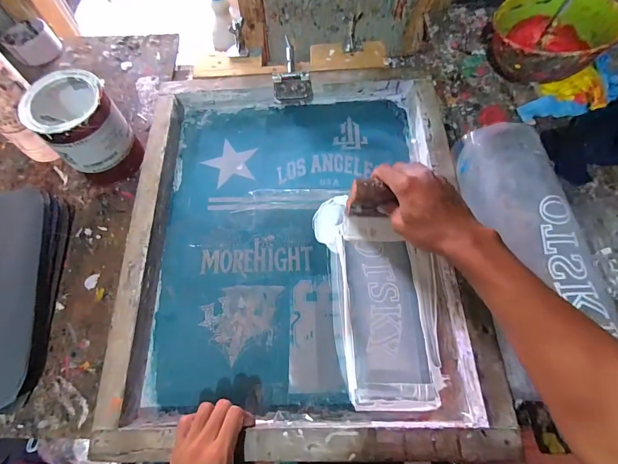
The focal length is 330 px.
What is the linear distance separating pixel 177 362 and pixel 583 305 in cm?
46.1

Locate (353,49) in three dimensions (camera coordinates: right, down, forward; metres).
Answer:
(0.076, -0.321, 0.590)

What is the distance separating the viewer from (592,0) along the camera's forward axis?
1.837 feet

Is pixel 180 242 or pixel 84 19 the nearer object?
pixel 180 242

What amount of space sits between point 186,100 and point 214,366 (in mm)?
438

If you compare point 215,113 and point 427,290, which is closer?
point 427,290

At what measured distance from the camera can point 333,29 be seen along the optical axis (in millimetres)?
696

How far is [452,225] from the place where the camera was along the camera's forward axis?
1.166 ft

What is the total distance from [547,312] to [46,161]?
2.321 feet

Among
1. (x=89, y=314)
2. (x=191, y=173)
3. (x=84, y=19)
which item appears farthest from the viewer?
(x=84, y=19)

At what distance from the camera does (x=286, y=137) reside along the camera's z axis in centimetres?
56.6

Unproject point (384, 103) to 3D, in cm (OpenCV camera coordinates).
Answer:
(13.0, -22.6, 59.6)

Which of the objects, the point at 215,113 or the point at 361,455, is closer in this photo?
the point at 361,455

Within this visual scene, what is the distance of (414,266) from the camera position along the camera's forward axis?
47.8cm

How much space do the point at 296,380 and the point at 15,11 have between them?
862 millimetres

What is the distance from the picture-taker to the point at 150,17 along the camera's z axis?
1644mm

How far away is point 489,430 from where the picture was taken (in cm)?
36.9

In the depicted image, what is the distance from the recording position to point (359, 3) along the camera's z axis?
65.1 cm

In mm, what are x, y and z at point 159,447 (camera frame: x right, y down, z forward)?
(-162, 232, 352)

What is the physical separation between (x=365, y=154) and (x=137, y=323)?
16.32 inches

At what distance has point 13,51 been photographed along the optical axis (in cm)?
58.6

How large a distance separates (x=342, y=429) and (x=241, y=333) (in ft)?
0.539

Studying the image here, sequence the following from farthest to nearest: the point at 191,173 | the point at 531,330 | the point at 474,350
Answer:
the point at 191,173, the point at 474,350, the point at 531,330
